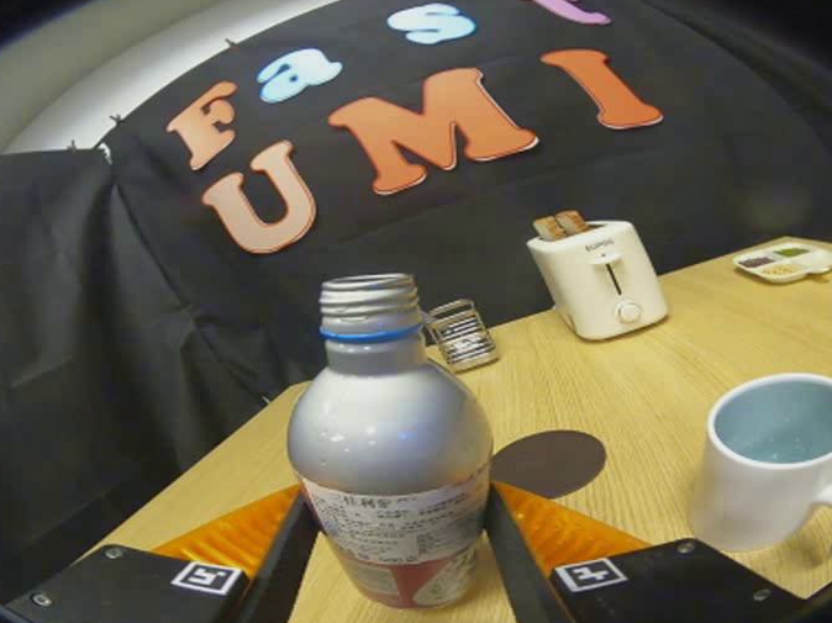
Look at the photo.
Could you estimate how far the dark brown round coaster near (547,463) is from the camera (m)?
approx. 0.265 m

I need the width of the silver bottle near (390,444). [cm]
approx. 5.8 cm

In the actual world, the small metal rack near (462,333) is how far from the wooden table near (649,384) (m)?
approx. 0.263 m

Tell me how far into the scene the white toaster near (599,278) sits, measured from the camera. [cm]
approx. 40.7 cm

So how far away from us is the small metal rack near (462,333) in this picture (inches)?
approx. 20.4 in

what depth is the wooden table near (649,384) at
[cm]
approx. 29.5 cm

